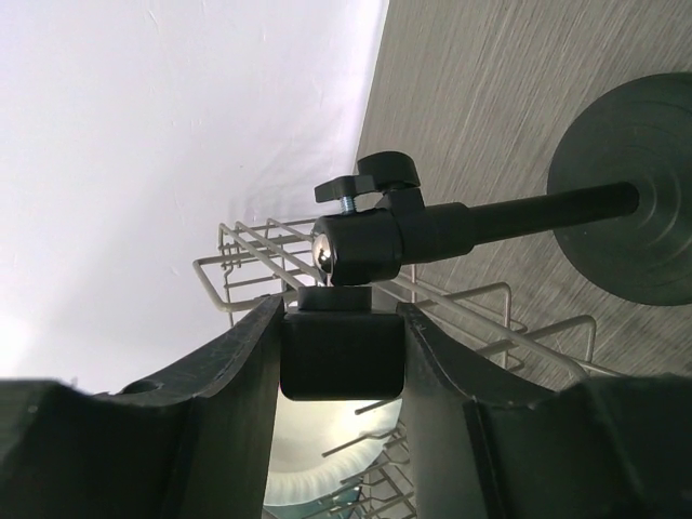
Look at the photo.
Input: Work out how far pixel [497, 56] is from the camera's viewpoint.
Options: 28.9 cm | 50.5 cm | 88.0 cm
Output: 28.9 cm
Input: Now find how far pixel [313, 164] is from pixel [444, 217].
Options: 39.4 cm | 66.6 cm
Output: 39.4 cm
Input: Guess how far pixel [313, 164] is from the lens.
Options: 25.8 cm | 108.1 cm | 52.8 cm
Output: 52.8 cm
